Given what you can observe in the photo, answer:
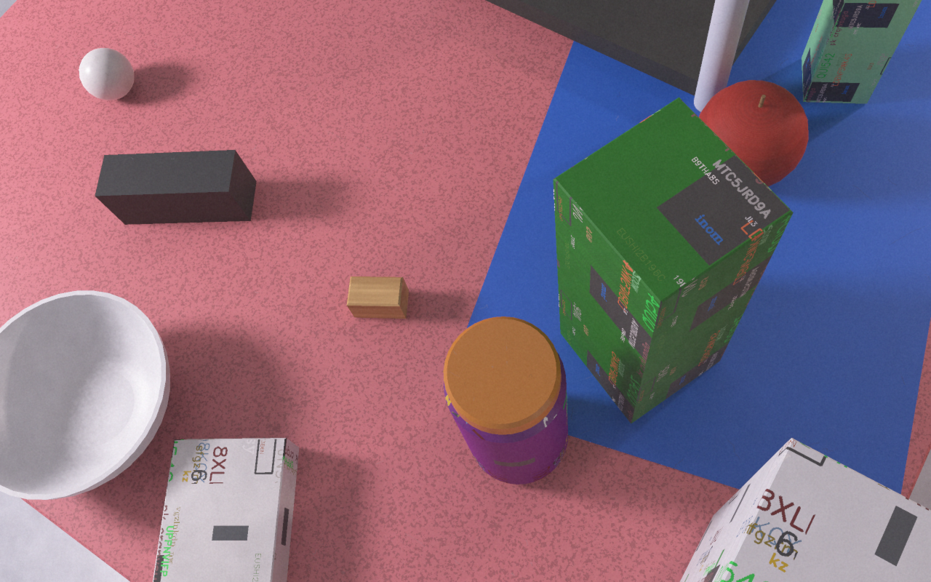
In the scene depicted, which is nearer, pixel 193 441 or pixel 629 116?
pixel 193 441

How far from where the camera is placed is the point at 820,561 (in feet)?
0.98

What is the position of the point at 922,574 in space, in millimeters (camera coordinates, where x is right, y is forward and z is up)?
(159, 293, -98)

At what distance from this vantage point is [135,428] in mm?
558

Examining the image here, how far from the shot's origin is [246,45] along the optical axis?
682 millimetres

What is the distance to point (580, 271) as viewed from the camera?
423 millimetres

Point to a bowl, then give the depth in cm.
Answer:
[77,393], 57.4 cm

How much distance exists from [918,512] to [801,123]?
299mm

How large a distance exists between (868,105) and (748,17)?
0.345 feet

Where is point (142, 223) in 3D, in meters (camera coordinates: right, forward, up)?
(-0.240, 0.626, 0.050)

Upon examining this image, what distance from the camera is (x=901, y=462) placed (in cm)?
49.7

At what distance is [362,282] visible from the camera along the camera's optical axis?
55.9 centimetres

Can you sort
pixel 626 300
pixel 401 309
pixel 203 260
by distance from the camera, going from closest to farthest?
pixel 626 300, pixel 401 309, pixel 203 260

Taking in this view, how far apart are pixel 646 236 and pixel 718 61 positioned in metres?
0.25

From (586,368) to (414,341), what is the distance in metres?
0.12

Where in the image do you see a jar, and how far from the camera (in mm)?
(508,398), 399 mm

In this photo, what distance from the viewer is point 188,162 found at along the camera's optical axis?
1.937 ft

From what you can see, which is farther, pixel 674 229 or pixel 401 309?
pixel 401 309

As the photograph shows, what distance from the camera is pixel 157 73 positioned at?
26.84 inches
